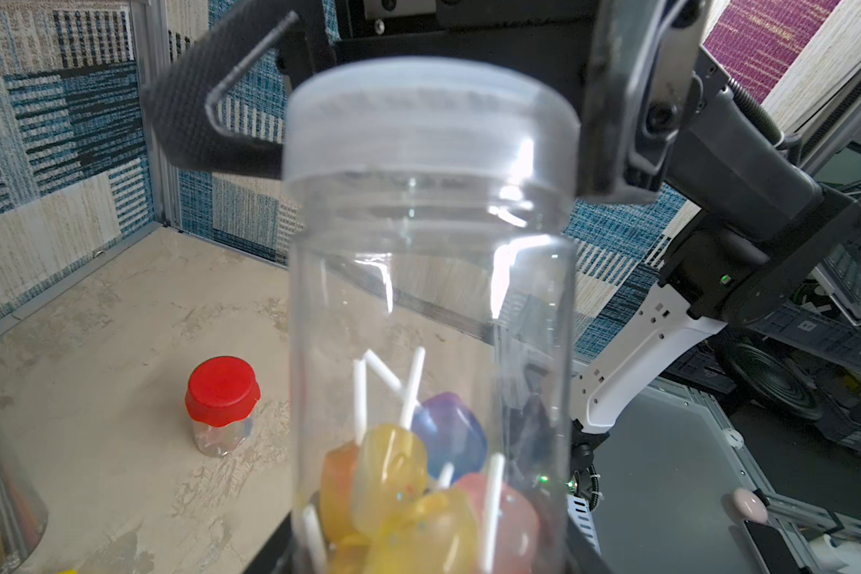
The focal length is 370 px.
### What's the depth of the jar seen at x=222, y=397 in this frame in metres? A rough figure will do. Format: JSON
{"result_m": 0.39}

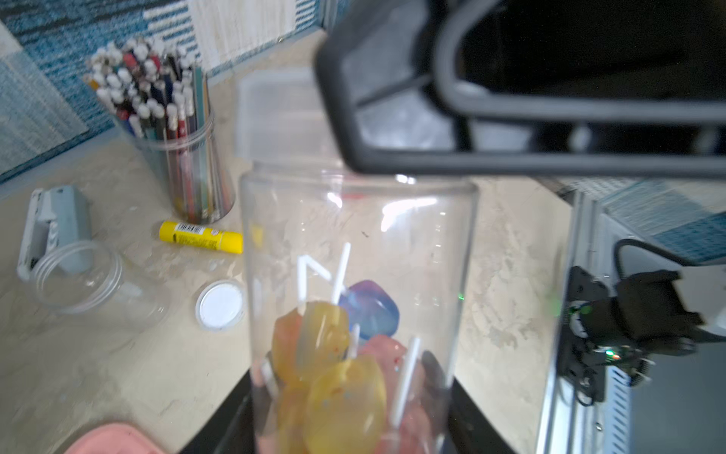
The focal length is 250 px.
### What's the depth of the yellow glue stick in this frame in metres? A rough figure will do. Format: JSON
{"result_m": 0.31}

